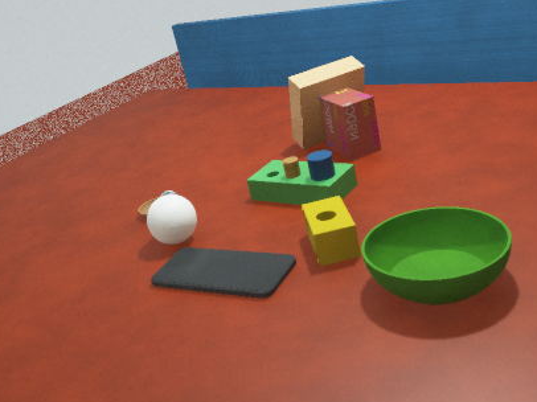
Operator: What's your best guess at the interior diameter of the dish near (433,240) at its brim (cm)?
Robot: 11.7
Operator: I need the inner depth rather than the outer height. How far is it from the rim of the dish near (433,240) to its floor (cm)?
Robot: 3.5
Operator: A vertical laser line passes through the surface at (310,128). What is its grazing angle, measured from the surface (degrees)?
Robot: 18
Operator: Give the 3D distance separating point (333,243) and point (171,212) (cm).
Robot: 19.3
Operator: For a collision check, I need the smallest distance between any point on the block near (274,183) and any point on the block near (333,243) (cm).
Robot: 4.5
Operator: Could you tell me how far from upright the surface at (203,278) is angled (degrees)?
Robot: 89
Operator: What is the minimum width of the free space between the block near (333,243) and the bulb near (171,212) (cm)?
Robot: 12.7
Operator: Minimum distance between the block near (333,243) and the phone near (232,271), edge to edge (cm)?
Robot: 2.1
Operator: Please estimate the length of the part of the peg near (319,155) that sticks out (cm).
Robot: 2.6
